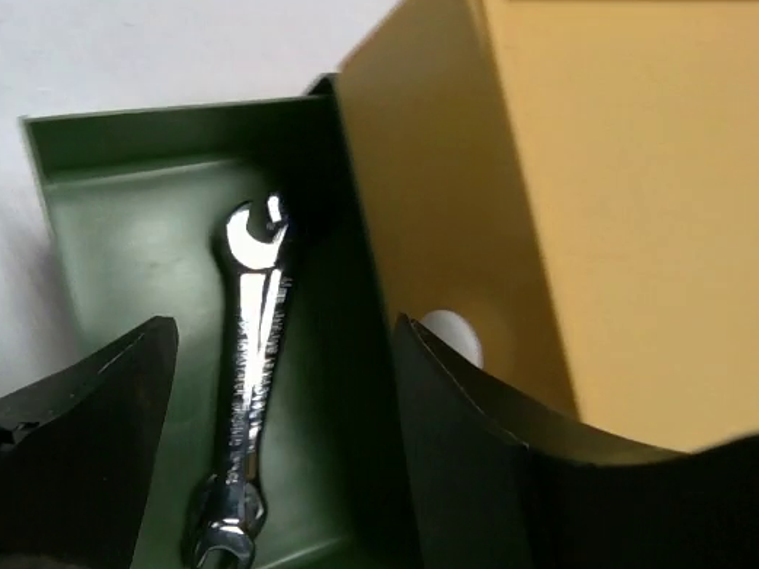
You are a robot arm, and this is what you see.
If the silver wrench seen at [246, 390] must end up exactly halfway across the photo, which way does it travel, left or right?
right
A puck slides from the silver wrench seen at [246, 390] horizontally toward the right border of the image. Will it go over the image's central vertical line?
yes
